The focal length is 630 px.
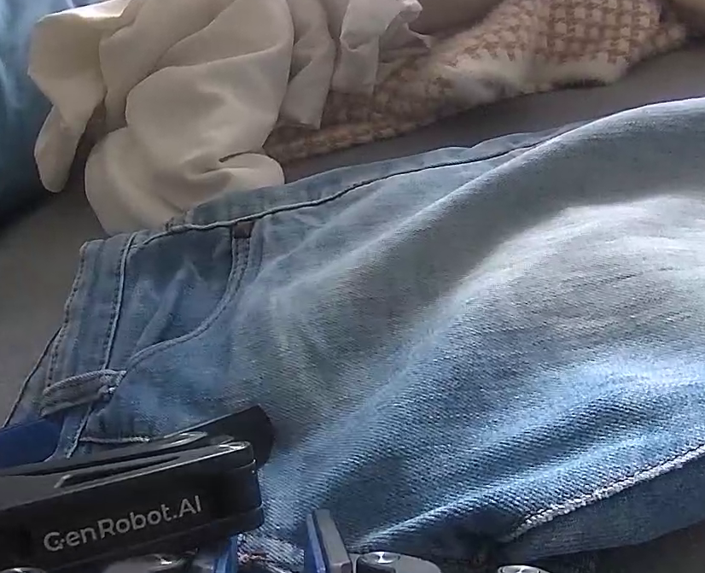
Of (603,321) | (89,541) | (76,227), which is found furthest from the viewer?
(76,227)

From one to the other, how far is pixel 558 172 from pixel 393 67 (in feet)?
0.574

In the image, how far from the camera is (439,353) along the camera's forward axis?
184 mm

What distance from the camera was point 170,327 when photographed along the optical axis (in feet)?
0.897

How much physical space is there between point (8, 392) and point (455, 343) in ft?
0.744

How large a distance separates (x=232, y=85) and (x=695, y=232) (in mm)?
260

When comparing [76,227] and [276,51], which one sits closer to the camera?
[276,51]

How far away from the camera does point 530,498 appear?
5.17 inches

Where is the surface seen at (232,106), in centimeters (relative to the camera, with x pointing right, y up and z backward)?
(-6.5, 10.3, -34.6)

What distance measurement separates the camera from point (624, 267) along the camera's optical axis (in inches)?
7.32

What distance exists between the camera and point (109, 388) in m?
0.243

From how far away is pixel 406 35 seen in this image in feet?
1.175

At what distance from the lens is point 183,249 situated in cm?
31.1

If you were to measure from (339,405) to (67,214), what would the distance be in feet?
1.167

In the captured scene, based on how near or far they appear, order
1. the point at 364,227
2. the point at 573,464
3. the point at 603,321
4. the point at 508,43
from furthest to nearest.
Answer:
1. the point at 508,43
2. the point at 364,227
3. the point at 603,321
4. the point at 573,464

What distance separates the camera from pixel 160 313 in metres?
0.277

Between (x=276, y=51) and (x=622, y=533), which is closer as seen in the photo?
(x=622, y=533)

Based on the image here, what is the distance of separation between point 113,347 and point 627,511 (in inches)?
8.86

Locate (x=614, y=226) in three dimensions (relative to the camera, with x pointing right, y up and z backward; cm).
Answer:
(8.9, 2.2, -20.2)

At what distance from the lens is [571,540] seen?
12.4 centimetres

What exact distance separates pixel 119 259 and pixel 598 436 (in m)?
0.249

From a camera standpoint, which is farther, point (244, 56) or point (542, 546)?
point (244, 56)

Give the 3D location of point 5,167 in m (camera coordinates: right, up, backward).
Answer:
(-0.283, 0.108, -0.468)
